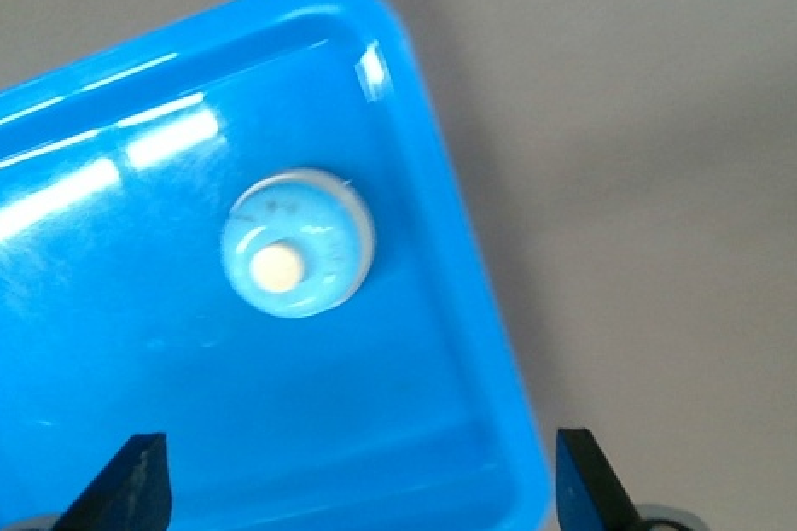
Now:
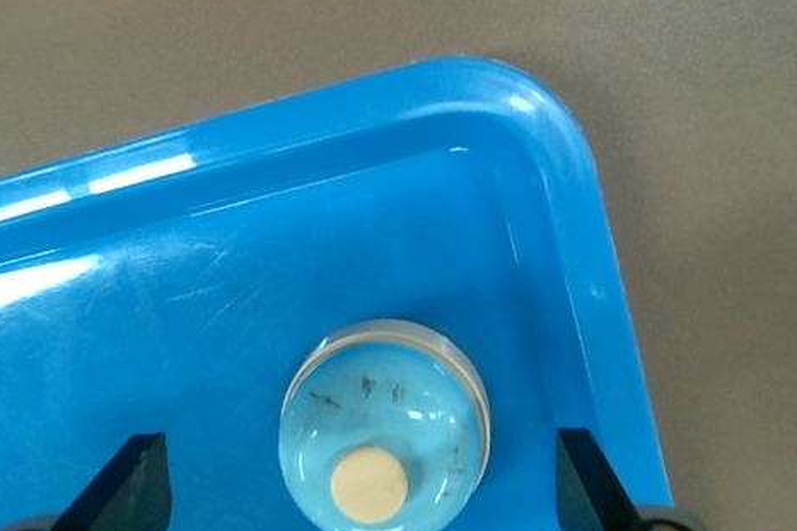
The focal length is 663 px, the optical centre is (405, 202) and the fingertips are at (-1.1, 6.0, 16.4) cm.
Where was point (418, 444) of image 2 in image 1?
[309, 240]
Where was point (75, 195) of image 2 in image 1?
[68, 94]
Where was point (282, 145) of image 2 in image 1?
[200, 46]
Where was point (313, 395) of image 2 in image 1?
[237, 217]
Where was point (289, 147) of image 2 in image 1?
[209, 47]
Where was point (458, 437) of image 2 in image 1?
[336, 236]
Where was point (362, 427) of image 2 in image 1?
[270, 233]
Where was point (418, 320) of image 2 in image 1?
[314, 165]
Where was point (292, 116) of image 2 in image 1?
[204, 25]
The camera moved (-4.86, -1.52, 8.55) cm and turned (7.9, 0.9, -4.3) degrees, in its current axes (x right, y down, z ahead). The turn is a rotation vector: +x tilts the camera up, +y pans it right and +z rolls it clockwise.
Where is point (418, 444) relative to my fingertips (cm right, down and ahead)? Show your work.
In image 1: (309, 240)
Lens distortion: small
With the camera's turn undone = (309, 240) rotated by (-7.9, -0.9, 4.3) degrees = (291, 325)
Disparity in x = 291 - 418 = -127 px
Pixels from centre = 291 - 405 = -114 px
Depth = (focal length · move right - pixels from centre · move ahead) / disparity = (663 · (-4.86) - (-114) · 8.55) / (-127) = (-3222.18 - (-974.7)) / (-127) = -2247.48 / (-127) = 17.7 cm
Right of the camera = (x - centre x) · depth / focal length = (418 - 405) · 17.7 / 663 = 0.3 cm
Down from the camera = (y - centre y) · depth / focal length = (444 - 202) · 17.7 / 663 = 6.5 cm
Offset = (right, down, depth) - fingertips = (0.3, 6.5, 17.7) - (-1.1, 6.0, 16.4) = (1.4, 0.5, 1.3) cm
Between the fingers? maybe
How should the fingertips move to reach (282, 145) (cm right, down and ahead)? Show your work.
In image 1: (200, 46)
Lens distortion: small
With the camera's turn undone = (200, 46) rotated by (-7.9, -0.9, 4.3) degrees = (202, 125)
Disparity in x = 202 - 282 = -80 px
Pixels from centre = 202 - 405 = -203 px
Depth = (focal length · move right - pixels from centre · move ahead) / disparity = (663 · (-4.86) - (-203) · 8.55) / (-80) = (-3222.18 - (-1735.65)) / (-80) = -1486.53 / (-80) = 18.6 cm
Right of the camera = (x - centre x) · depth / focal length = (282 - 405) · 18.6 / 663 = -3.5 cm
Down from the camera = (y - centre y) · depth / focal length = (145 - 202) · 18.6 / 663 = -1.6 cm
Offset = (right, down, depth) - fingertips = (-3.5, -1.6, 18.6) - (-1.1, 6.0, 16.4) = (-2.4, -7.6, 2.2) cm
Between the fingers? no
